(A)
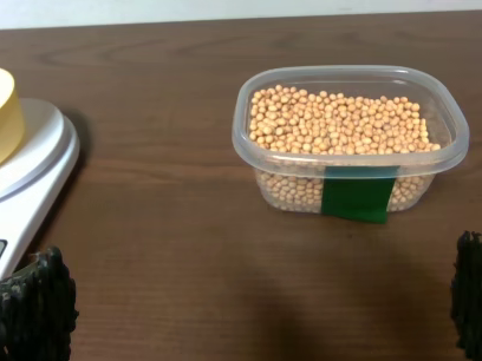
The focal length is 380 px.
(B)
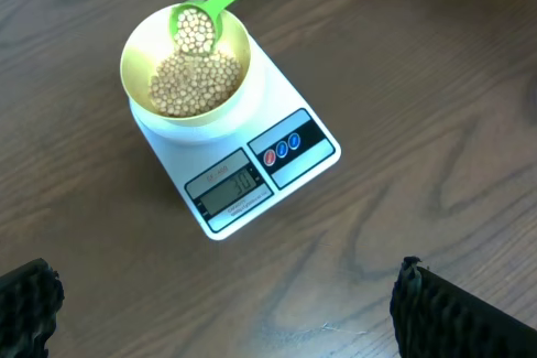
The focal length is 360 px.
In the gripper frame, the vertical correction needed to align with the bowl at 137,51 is 0.6 inches up.
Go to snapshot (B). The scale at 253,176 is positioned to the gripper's right.
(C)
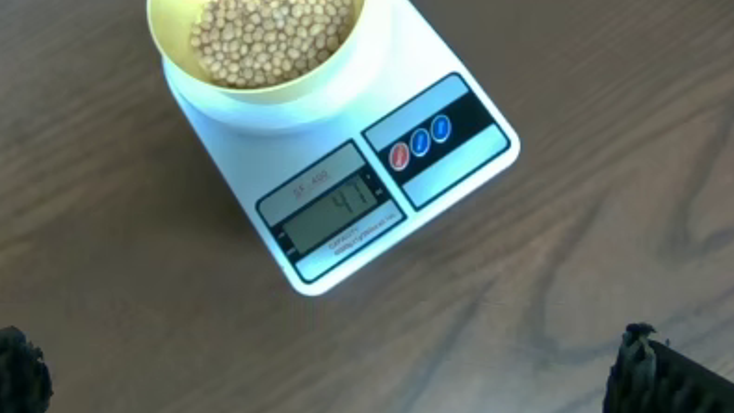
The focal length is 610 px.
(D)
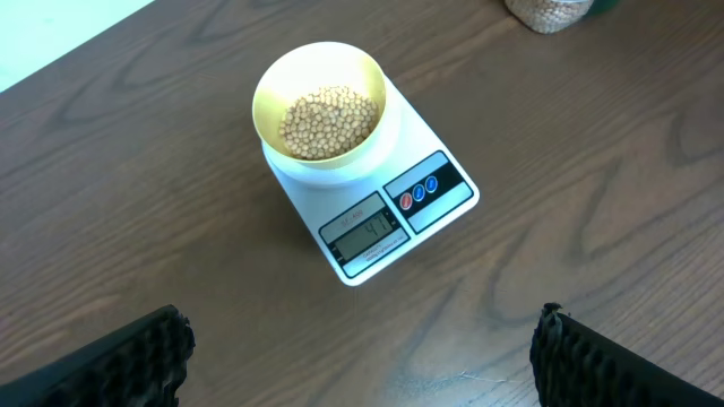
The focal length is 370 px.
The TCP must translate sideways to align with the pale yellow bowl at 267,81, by 3.5 inches left.
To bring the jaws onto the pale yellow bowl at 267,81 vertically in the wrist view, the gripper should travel 1.0 inches up.
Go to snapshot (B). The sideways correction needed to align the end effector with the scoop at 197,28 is 1.1 inches left.
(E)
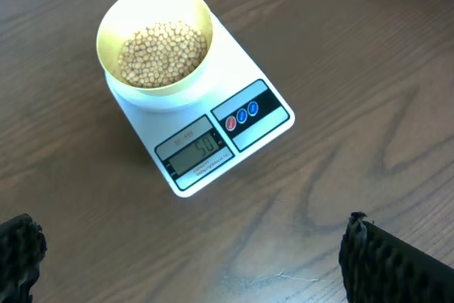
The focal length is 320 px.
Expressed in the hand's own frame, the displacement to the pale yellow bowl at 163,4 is 1.3 inches left, 1.5 inches up and 11.6 inches forward.
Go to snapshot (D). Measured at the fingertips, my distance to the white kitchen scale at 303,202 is 10.3 inches.
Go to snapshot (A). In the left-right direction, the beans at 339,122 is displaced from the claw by 2.6 inches right.
